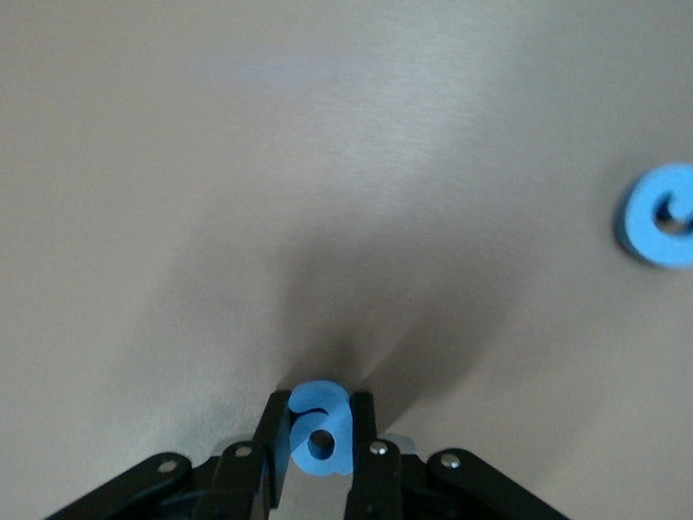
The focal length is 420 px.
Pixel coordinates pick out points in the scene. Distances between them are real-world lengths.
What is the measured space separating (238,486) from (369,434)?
4.5cm

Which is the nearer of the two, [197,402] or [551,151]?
[551,151]

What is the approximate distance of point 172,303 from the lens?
6.14 inches

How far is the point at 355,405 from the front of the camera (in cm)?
14.6

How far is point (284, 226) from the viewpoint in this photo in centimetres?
14.9

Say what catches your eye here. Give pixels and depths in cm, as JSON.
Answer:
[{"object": "blue letter", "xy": [322, 433], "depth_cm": 14.7}]

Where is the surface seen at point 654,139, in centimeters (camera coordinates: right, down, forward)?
(10.0, -4.0, 13.6)

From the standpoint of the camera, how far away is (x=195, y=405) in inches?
6.34

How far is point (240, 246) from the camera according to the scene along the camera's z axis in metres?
0.15

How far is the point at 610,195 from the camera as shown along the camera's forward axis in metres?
0.14

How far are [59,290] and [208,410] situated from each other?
7.3 centimetres

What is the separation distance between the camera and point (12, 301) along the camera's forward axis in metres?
0.16

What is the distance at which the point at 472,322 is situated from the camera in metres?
0.15

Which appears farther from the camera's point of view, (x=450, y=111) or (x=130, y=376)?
(x=130, y=376)

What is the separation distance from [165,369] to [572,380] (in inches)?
5.94

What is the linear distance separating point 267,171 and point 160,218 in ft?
0.14

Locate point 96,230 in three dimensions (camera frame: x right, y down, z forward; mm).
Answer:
(-93, -12, 154)

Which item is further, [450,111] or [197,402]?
[197,402]
